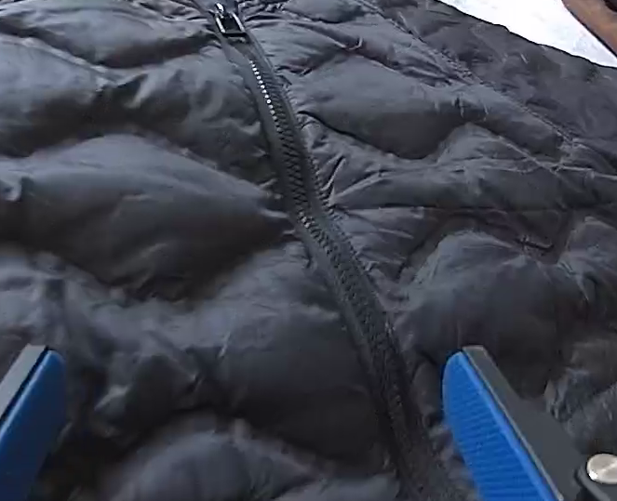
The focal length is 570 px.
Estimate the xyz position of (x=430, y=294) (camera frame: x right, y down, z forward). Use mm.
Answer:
(42, 15, 194)

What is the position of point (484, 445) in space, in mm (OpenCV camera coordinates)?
(32, 36, 96)

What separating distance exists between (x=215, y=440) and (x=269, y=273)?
0.192 feet

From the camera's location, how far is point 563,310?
0.212 metres

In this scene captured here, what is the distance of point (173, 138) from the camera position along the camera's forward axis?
0.202m

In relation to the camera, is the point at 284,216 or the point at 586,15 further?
the point at 586,15

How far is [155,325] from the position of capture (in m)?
0.149

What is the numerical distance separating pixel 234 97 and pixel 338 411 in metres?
0.133

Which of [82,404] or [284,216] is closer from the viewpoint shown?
[82,404]

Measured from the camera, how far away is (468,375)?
0.348 ft

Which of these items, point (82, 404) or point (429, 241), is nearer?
point (82, 404)

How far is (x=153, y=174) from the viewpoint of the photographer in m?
0.177

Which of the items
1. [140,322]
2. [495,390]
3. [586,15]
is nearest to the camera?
[495,390]

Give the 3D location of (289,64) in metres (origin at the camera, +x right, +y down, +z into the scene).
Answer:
(-0.008, -0.088, 0.258)

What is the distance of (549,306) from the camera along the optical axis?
210 mm

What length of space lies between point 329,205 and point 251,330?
6.7 centimetres

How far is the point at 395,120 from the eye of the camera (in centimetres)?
24.8

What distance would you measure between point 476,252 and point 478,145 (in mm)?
71

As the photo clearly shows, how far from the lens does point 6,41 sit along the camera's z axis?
19.8 centimetres

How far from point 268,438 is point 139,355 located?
0.040m

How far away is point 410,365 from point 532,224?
104mm

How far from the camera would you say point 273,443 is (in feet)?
0.476

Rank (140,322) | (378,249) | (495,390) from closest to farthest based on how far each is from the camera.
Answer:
(495,390), (140,322), (378,249)
